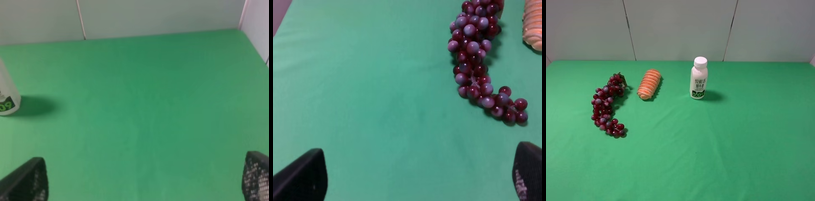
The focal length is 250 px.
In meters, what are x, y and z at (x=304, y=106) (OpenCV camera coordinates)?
(-0.153, 0.011, 0.382)

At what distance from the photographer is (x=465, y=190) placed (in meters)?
0.338

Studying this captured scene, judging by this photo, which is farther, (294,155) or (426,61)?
(426,61)

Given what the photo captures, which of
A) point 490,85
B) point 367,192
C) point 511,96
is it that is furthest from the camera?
point 511,96

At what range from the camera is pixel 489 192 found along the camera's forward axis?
13.32 inches

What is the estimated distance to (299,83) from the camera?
1.318ft

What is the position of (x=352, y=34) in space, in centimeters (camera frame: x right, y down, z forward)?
(-9.8, -11.7, 46.1)

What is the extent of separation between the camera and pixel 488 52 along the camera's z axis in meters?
0.464

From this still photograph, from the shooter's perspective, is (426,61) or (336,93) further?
(426,61)

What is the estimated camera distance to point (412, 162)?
0.352 meters

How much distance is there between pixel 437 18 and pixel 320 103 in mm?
276

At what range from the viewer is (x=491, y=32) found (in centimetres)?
41.2

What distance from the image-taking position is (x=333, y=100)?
1.281 ft

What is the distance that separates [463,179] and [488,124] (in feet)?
0.316

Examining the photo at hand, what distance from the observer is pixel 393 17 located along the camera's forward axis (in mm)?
492

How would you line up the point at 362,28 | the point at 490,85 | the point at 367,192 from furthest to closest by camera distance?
the point at 362,28, the point at 490,85, the point at 367,192

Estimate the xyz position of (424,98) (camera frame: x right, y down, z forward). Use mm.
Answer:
(28, -2, 405)

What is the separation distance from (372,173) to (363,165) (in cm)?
1.7

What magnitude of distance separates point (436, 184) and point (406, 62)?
20.8cm

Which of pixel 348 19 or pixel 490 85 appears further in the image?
pixel 348 19

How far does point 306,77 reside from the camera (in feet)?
1.340

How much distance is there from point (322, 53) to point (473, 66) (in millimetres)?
251

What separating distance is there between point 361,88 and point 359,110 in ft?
0.131
